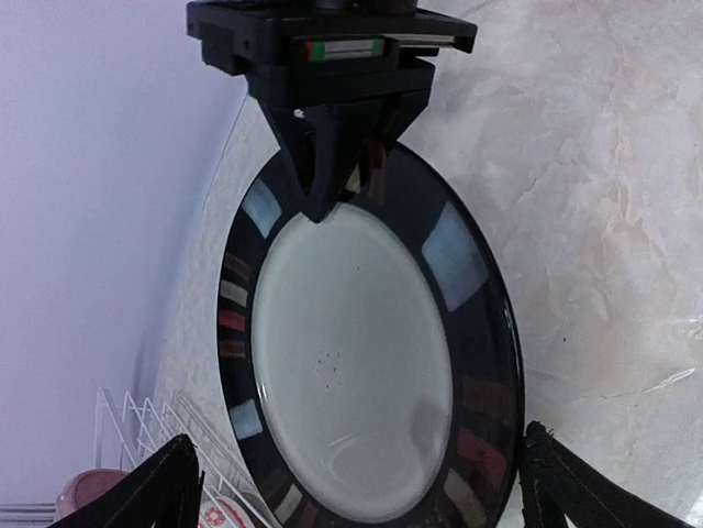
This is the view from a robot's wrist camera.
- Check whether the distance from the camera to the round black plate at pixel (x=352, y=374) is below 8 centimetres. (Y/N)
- N
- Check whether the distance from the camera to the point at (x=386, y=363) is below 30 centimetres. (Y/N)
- Y
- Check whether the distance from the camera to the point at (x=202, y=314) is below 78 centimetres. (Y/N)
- Y
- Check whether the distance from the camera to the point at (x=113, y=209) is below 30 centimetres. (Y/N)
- N
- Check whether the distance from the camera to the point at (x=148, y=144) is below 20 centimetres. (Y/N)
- N
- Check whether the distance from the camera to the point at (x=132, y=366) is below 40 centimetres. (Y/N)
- N
